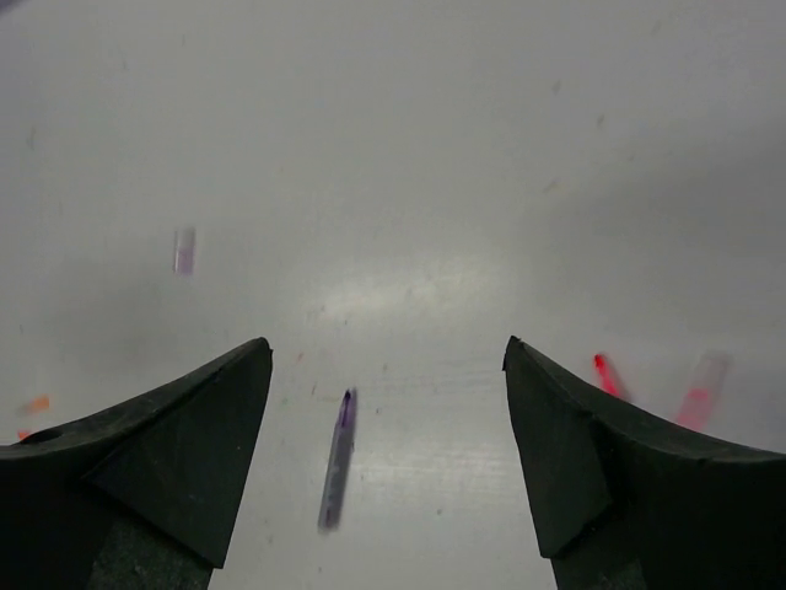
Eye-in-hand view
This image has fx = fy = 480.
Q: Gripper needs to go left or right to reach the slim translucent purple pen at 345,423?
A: Left
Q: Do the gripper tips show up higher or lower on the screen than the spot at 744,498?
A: Higher
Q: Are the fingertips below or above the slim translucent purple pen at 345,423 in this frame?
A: Above
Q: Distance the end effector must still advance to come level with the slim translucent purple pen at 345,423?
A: 7.3 centimetres
